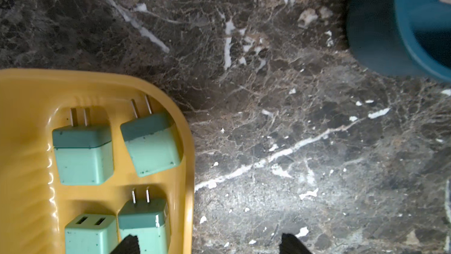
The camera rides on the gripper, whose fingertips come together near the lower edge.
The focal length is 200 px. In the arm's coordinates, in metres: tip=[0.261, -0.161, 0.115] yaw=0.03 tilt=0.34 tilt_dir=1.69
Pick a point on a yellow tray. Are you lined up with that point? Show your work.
Yellow tray: at (2, 141)
Spot straight below the gripper: (211, 172)
Gap right in the picture ≈ -0.165 m
Gap up in the picture ≈ 0.034 m
Picture right, in the arm's axes = (cos(yaw), sin(yaw)) = (cos(0.03), sin(0.03)) = (1.000, 0.030)
Picture up, in the arm's axes = (-sin(yaw), cos(yaw)) = (-0.030, 1.000)
Move = gap right * picture right + gap up * picture up = -0.165 * (1.000, 0.030) + 0.034 * (-0.030, 1.000) = (-0.166, 0.029) m
New position = tip + move = (0.261, -0.161) + (-0.166, 0.029) = (0.095, -0.132) m
Distance to move = sqrt((-0.166)^2 + 0.029^2) = 0.169 m
Lined up (within 0.02 m)? 0.169 >= 0.02, so no
